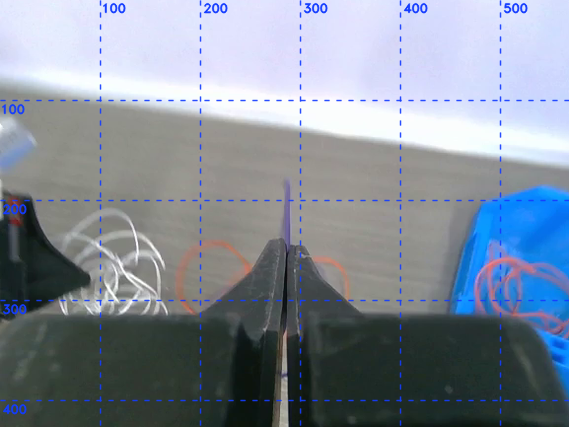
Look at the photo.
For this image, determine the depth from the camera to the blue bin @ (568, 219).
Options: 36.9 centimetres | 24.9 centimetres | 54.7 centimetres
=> 36.9 centimetres
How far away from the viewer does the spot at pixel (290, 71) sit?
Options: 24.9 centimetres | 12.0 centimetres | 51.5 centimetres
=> 51.5 centimetres
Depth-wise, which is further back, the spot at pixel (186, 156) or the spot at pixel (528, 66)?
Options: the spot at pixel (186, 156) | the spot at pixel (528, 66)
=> the spot at pixel (186, 156)
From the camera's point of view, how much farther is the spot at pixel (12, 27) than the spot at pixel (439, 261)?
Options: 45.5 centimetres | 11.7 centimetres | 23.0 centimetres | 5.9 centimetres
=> 11.7 centimetres
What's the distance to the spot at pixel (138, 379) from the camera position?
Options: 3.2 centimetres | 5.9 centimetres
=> 3.2 centimetres
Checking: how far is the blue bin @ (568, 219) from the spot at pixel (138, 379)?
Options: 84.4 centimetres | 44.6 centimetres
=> 44.6 centimetres
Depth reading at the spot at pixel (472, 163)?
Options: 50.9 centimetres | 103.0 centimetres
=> 50.9 centimetres
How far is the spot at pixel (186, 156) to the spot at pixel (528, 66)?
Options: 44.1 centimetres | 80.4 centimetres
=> 44.1 centimetres
